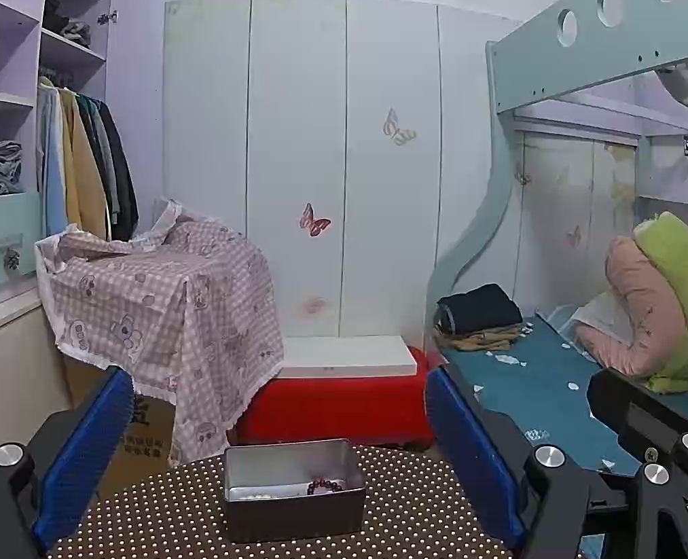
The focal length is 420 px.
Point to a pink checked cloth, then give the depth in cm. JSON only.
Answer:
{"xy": [172, 305], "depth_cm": 95.1}

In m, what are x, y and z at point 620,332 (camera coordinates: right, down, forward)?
(1.056, 0.209, 1.333)

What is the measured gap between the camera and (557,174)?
174.0 centimetres

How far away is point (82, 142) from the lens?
1.139 metres

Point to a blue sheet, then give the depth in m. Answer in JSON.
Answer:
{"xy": [538, 387], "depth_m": 1.270}

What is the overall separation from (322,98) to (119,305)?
1.145 m

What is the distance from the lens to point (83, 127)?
1.177m

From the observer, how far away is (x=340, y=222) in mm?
1731

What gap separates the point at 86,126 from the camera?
1.194m

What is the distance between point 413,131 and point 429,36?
1.449ft

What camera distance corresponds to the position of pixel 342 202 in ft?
5.612

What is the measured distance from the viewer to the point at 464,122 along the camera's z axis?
1.665 meters

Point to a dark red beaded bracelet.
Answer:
(327,483)

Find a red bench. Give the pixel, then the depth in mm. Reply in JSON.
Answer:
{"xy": [335, 404], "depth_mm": 1515}

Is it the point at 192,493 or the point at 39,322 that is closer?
the point at 192,493

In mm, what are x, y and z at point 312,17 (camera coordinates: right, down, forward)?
(-100, -1094, 1513)

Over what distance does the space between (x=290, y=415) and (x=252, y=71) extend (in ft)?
4.506

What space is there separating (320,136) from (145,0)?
0.982 m

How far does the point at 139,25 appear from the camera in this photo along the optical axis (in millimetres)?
1362

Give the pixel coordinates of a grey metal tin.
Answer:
(293, 489)

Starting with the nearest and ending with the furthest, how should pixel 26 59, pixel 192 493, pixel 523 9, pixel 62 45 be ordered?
pixel 192 493 < pixel 26 59 < pixel 62 45 < pixel 523 9

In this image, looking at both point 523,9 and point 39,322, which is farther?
point 523,9
